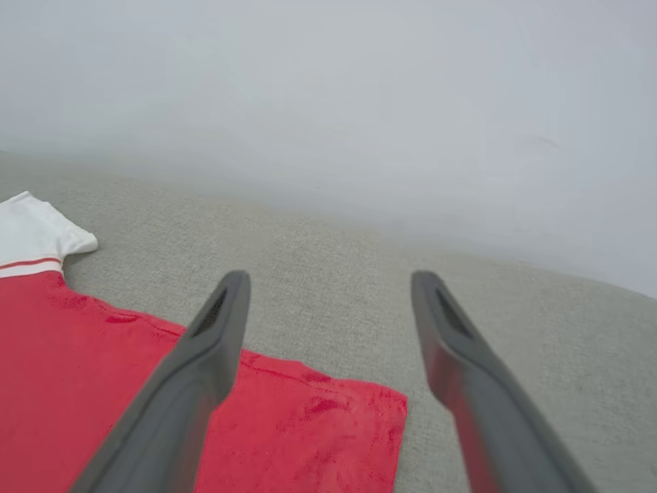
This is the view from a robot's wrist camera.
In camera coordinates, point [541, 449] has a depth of 2.4 inches.
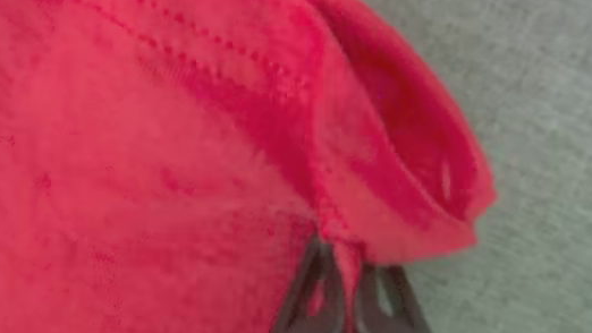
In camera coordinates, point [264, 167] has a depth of 3.8 inches.
